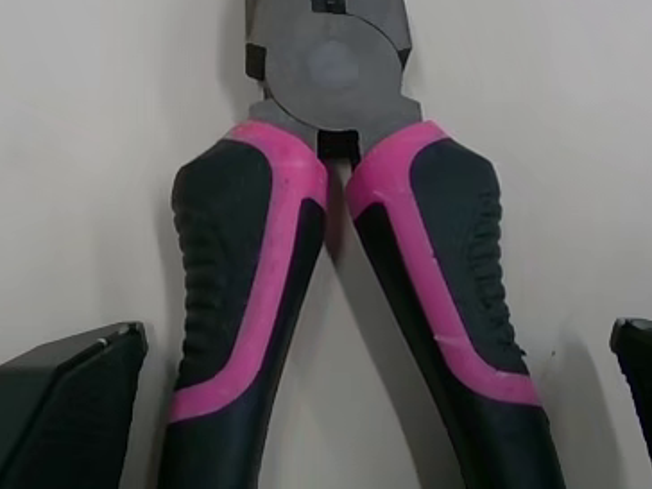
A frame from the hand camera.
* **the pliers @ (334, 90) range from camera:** 10.6 cm.
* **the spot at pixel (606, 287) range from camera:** 11.2 cm.
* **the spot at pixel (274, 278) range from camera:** 8.9 cm.
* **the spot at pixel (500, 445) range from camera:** 8.3 cm.
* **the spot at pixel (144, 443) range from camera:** 9.6 cm.
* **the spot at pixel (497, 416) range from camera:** 8.4 cm.
